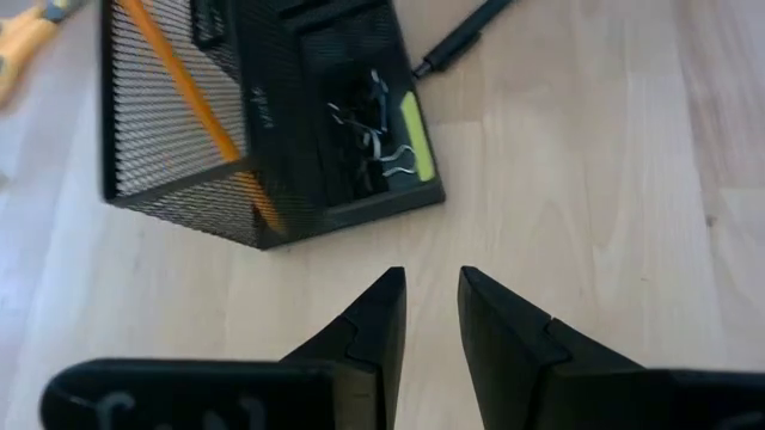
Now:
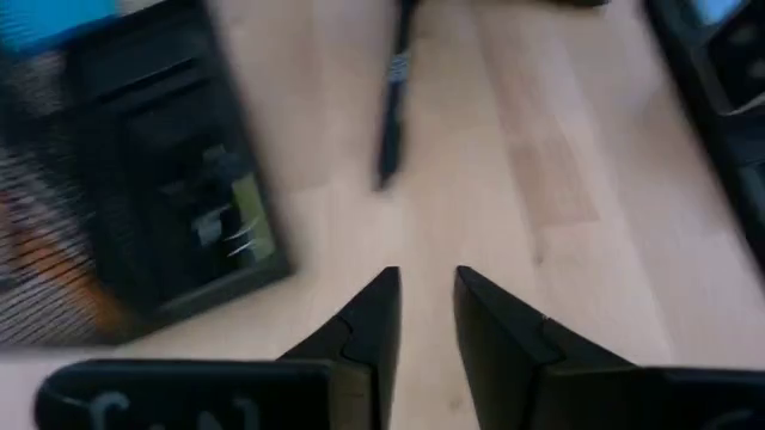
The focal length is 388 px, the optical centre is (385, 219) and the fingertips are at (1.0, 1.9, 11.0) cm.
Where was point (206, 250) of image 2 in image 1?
[364, 167]
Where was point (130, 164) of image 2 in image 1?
[306, 77]
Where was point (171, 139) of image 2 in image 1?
[337, 58]
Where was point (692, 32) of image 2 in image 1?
out of view
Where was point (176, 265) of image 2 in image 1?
[339, 177]
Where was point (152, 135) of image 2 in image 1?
[324, 53]
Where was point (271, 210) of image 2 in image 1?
[430, 138]
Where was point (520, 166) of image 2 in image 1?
[701, 118]
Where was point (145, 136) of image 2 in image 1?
[317, 54]
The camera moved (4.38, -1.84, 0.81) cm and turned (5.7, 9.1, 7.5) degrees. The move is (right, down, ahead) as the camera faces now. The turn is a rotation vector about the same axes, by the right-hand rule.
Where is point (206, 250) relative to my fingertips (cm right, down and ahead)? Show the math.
Match in image 1: (364, 167)
Lens distortion: small
Without the rotation = (364, 167) rotated by (-5.7, -9.1, -7.5) degrees = (297, 212)
Disparity in x = 297 − 206 = 91 px
Pixels from centre = 297 − 385 = -88 px
Depth = (focal length × move right − pixels from centre × move ahead) ÷ disparity = (388 × 4.38 − (-88) × 0.81) ÷ 91 = (1699.44 − (-71.28)) ÷ 91 = 1770.72 ÷ 91 = 19.5 cm
Right of the camera = (x − centre x) × depth ÷ focal length = (206 − 385) × 19.5 ÷ 388 = -9.0 cm
Down from the camera = (y − centre y) × depth ÷ focal length = (250 − 219) × 19.5 ÷ 388 = 1.6 cm
From the fingertips = (right, down, depth) − fingertips = (-9.0, 1.6, 19.5) − (1.0, 1.9, 11.0) = (-10.0, -0.3, 8.5) cm
Is that point where the fingertips would close? no
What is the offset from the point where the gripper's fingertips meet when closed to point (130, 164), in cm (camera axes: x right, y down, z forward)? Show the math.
Match in image 1: (306, 77)
Lens distortion: small
Without the rotation = (306, 77) rotated by (-5.7, -9.1, -7.5) degrees = (227, 129)
Disparity in x = 227 − 130 = 97 px
Pixels from centre = 227 − 385 = -158 px
Depth = (focal length × move right − pixels from centre × move ahead) ÷ disparity = (388 × 4.38 − (-158) × 0.81) ÷ 97 = (1699.44 − (-127.98)) ÷ 97 = 1827.42 ÷ 97 = 18.8 cm
Right of the camera ≈ -12.5 cm
Down from the camera ≈ -2.7 cm
From the fingertips = (right, down, depth) − fingertips = (-12.5, -2.7, 18.8) − (1.0, 1.9, 11.0) = (-13.5, -4.6, 7.8) cm
Is that point where the fingertips would close? no
